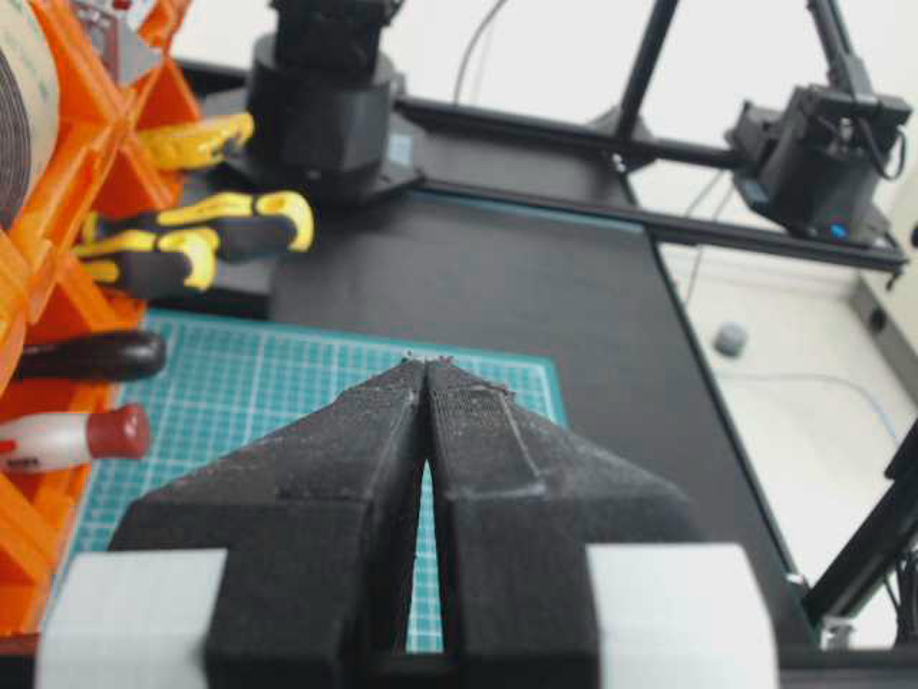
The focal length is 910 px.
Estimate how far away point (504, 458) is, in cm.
8.8
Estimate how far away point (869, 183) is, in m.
0.774
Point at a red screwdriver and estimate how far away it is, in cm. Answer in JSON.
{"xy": [65, 438], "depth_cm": 29.5}
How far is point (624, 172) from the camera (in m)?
0.885
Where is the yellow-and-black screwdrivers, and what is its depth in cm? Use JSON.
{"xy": [194, 237], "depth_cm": 37.0}
